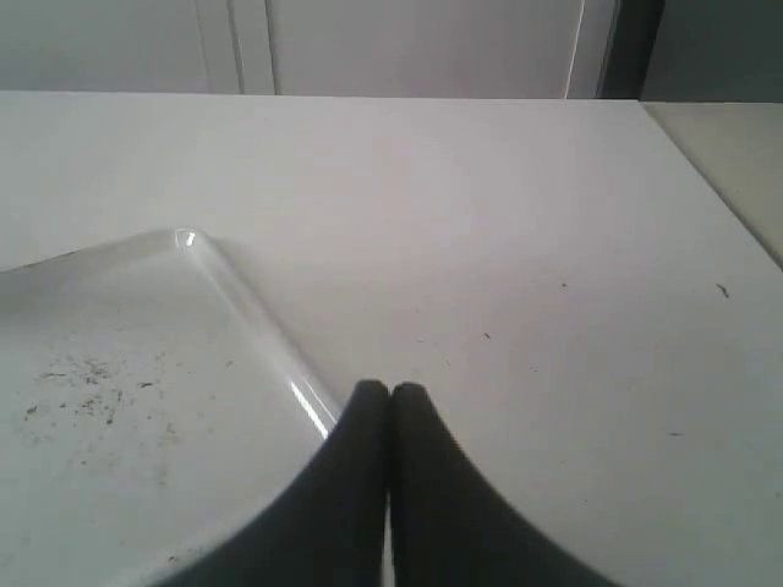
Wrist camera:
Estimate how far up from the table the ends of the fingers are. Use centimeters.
15.2 cm.
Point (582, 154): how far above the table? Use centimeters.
0.0 cm.
